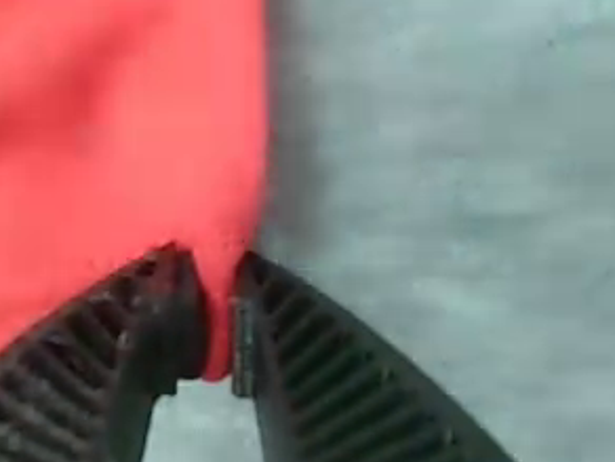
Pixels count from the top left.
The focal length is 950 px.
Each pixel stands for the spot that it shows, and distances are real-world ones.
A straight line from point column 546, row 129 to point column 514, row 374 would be four centimetres long.
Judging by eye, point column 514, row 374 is fourteen centimetres from the camera.
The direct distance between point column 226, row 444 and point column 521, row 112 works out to seven centimetres.
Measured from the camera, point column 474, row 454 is ten centimetres away.
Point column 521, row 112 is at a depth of thirteen centimetres.
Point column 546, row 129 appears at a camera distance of thirteen centimetres.
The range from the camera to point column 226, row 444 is fifteen centimetres.
